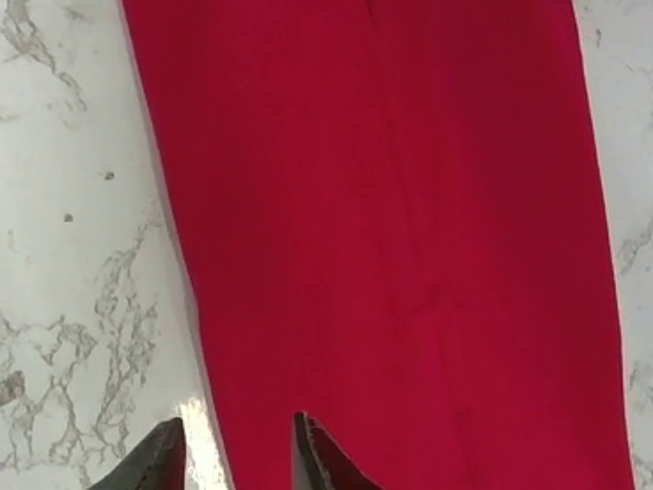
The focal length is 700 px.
sideways move to the crimson t-shirt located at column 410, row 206 = 73 millimetres right
forward end effector travel left to the crimson t-shirt = 153 millimetres
